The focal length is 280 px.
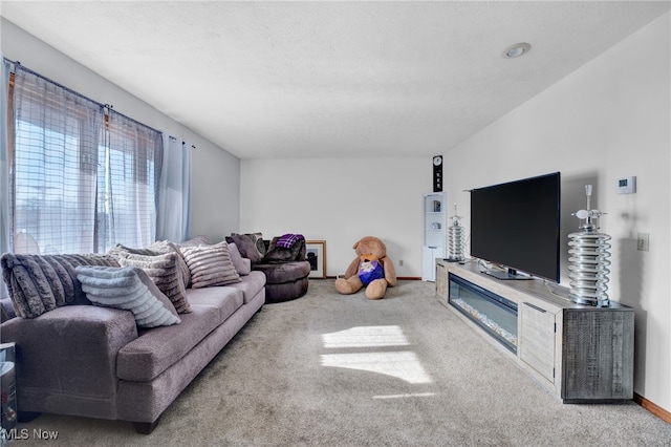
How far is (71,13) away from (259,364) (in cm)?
260

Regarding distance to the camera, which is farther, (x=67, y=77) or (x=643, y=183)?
(x=67, y=77)

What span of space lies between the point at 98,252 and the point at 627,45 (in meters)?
4.16

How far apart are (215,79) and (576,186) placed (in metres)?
3.10

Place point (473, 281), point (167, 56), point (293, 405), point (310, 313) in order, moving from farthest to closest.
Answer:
1. point (310, 313)
2. point (473, 281)
3. point (167, 56)
4. point (293, 405)

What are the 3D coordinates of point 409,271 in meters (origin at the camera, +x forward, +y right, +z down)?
(5.35, 1.43, 0.92)

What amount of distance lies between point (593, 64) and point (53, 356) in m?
3.92

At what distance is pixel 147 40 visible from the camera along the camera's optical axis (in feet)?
6.06

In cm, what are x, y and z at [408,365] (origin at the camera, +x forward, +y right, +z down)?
(217, 57, 112)

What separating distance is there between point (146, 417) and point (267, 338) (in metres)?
1.26

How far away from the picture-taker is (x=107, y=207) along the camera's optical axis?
7.87 feet

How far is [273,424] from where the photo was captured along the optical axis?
5.07 ft

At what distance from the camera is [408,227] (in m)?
5.35

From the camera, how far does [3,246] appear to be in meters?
1.62

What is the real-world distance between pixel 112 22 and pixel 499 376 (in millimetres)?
3490

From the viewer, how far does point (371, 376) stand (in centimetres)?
203

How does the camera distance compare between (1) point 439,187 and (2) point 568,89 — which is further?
(1) point 439,187

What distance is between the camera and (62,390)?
1.48m

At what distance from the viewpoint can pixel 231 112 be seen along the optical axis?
312 cm

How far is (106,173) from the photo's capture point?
95.0 inches

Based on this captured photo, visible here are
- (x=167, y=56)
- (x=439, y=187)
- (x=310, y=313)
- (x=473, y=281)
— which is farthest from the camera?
(x=439, y=187)

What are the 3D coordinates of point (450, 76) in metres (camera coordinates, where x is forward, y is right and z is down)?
(2.30, 0.96, -1.23)

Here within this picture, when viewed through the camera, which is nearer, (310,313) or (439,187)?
(310,313)
